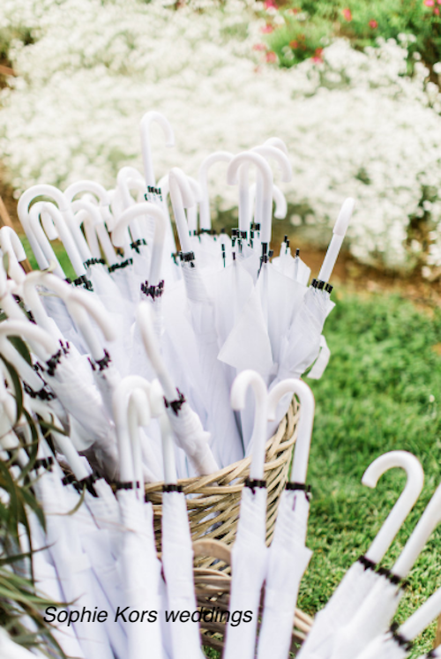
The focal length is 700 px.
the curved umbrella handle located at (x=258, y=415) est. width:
6 centimeters.
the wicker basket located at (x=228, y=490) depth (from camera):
135 centimeters.
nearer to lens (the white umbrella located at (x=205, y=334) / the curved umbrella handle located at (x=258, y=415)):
The curved umbrella handle.
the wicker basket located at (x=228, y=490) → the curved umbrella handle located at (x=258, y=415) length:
23 centimeters.
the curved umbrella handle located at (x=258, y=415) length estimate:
19 centimeters.
